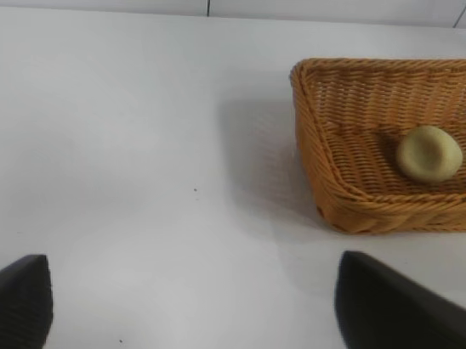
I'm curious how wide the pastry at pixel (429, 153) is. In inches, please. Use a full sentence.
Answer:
The breadth of the pastry at pixel (429, 153) is about 2.4 inches.
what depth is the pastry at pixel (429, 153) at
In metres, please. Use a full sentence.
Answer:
In this image, the depth of the pastry at pixel (429, 153) is roughly 0.447 metres.
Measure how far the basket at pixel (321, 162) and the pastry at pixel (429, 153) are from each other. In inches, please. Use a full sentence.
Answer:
The actual distance between the basket at pixel (321, 162) and the pastry at pixel (429, 153) is close to 5.8 inches.
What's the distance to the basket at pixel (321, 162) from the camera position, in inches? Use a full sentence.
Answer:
The distance between the lens and the basket at pixel (321, 162) is 14.8 inches.
